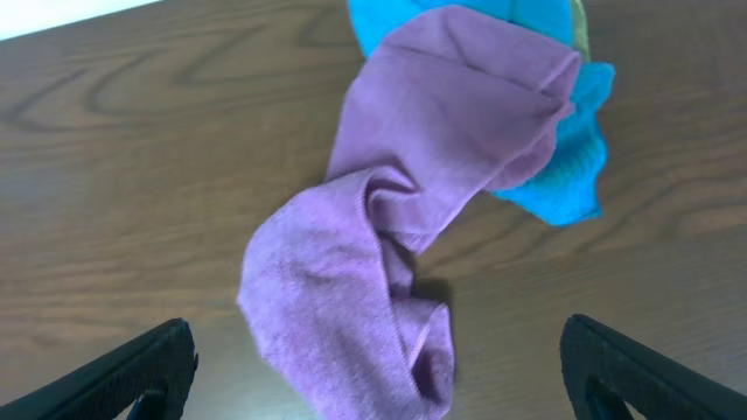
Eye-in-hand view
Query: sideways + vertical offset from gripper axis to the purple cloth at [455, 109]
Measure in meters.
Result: 0.059 m right, 0.025 m up
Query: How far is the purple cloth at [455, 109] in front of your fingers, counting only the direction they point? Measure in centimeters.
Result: 19.8 cm
